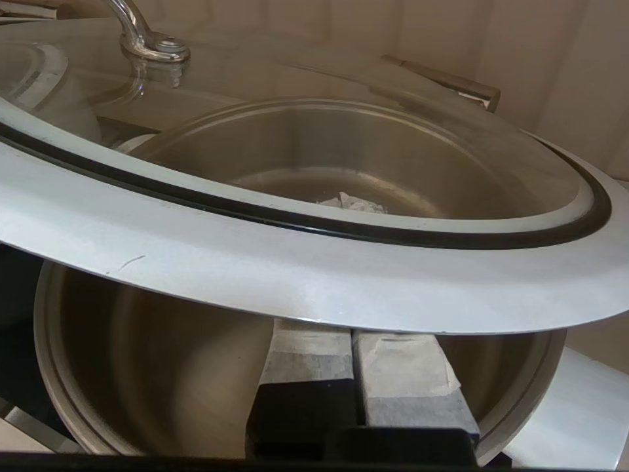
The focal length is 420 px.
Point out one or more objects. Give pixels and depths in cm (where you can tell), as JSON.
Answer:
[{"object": "lid", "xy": [279, 262]}, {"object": "steel pot", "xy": [149, 367], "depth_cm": 30.7}]

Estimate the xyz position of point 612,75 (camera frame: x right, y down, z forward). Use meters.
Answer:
(0.258, -0.139, 0.366)

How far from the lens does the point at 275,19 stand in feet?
1.54

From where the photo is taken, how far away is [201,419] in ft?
0.94

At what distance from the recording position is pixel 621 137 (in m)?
0.40

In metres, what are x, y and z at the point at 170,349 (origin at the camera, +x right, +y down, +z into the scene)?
(-0.111, 0.088, 0.322)

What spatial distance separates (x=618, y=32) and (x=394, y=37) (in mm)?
190

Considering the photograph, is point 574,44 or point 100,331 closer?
point 100,331

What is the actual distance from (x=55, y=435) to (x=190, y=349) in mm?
110

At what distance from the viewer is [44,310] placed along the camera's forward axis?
24.9cm

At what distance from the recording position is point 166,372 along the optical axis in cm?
30.9

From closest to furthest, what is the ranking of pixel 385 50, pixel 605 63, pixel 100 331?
pixel 100 331, pixel 605 63, pixel 385 50

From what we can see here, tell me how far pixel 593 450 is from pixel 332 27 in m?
0.42

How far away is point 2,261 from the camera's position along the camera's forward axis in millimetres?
413

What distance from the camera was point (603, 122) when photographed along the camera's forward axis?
0.40 m

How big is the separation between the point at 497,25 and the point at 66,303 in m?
0.41

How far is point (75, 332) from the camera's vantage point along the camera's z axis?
26.3 cm

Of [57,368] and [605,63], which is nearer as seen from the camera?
[57,368]
